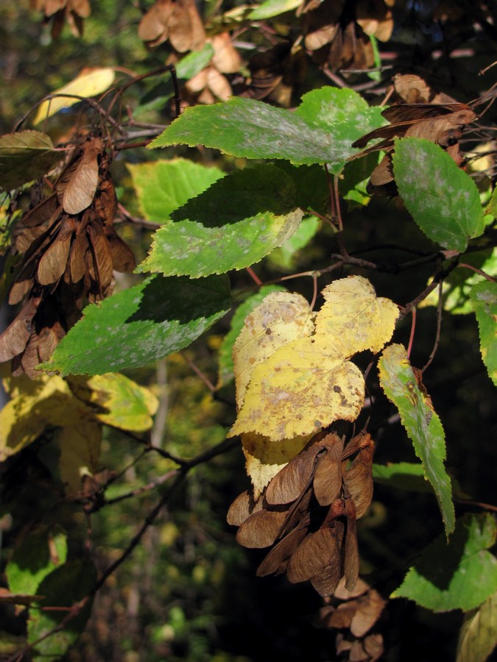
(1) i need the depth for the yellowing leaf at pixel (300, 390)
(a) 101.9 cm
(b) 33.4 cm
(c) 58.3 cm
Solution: (b)
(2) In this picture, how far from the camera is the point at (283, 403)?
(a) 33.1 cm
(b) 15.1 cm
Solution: (a)
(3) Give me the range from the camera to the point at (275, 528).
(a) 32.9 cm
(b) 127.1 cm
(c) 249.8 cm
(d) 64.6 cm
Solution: (a)
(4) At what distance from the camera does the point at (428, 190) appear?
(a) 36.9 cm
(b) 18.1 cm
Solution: (a)
